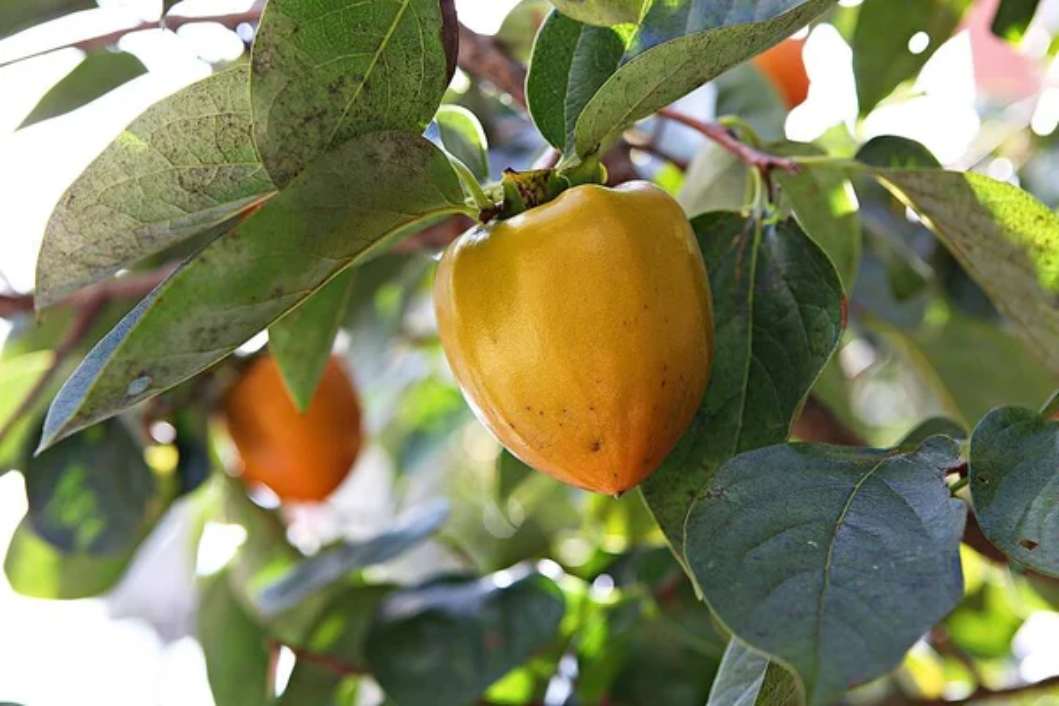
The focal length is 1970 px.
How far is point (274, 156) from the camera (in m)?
0.481
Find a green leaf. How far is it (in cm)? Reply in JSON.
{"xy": [258, 274], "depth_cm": 46.4}
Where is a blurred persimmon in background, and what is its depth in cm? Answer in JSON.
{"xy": [293, 431], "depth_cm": 86.7}
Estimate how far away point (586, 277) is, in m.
0.486
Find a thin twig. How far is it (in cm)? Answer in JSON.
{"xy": [733, 143], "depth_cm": 60.7}
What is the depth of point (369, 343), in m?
0.984
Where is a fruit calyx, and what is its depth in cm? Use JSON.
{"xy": [542, 186], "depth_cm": 52.6}
